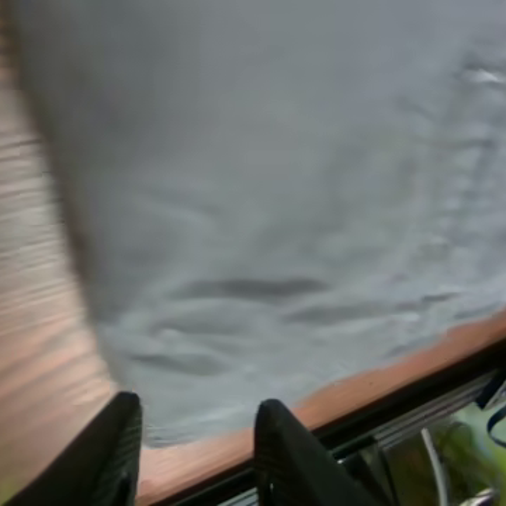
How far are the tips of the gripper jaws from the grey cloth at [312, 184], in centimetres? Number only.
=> 11
